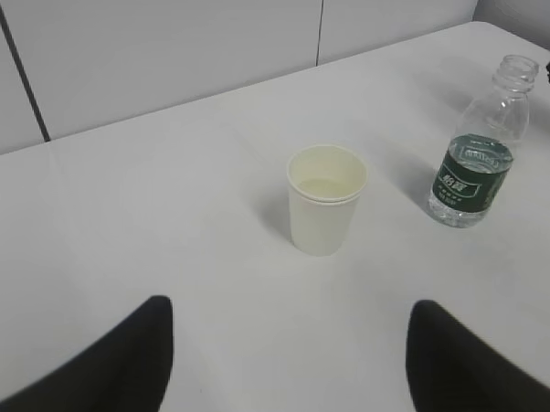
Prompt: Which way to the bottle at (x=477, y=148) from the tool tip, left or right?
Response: right

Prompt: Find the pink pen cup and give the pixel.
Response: pink pen cup not visible

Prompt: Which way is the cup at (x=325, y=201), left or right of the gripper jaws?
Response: right

